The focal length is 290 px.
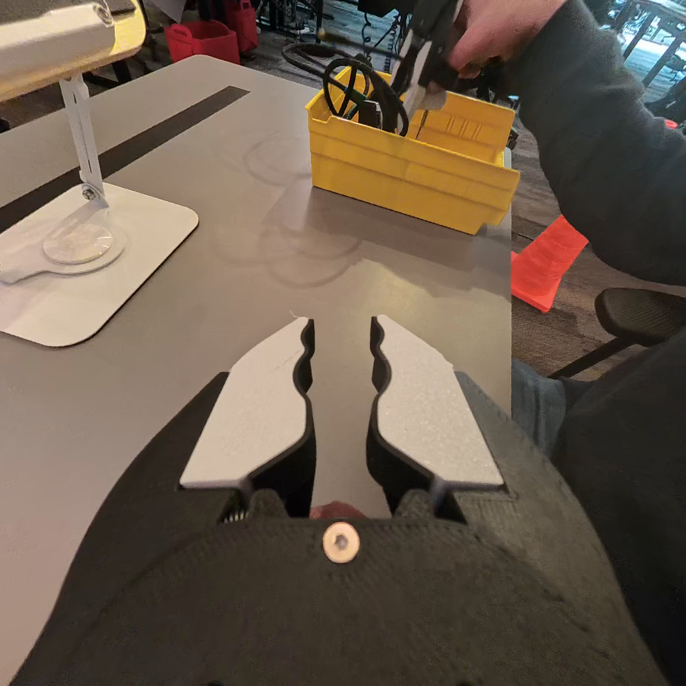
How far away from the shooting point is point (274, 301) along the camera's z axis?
323 millimetres

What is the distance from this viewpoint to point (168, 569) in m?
0.046

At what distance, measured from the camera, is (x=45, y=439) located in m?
0.222

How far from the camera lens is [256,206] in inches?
16.06

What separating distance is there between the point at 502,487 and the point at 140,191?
50.9cm

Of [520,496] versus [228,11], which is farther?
[228,11]

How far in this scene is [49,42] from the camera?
0.646ft

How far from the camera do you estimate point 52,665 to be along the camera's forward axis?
0.040 meters

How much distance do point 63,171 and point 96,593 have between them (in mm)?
555

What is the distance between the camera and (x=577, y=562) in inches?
1.96

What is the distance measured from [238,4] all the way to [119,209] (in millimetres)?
3447

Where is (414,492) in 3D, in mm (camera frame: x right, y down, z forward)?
(15, 31, 59)

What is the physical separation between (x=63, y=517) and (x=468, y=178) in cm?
51.7

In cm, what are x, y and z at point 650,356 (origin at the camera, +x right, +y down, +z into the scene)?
(26.3, 1.2, 24.6)

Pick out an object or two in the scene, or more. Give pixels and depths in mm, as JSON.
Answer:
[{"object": "black strip", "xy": [148, 137], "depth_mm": 461}, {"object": "orange cone", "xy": [545, 267], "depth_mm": 1313}, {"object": "black chair", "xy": [638, 315], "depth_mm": 302}, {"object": "grey table", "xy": [222, 297], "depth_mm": 317}, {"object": "bin", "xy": [408, 174], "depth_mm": 391}]

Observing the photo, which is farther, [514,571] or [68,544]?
[68,544]

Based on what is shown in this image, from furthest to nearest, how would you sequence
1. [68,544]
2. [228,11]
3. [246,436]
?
1. [228,11]
2. [68,544]
3. [246,436]

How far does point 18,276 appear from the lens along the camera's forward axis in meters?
0.284
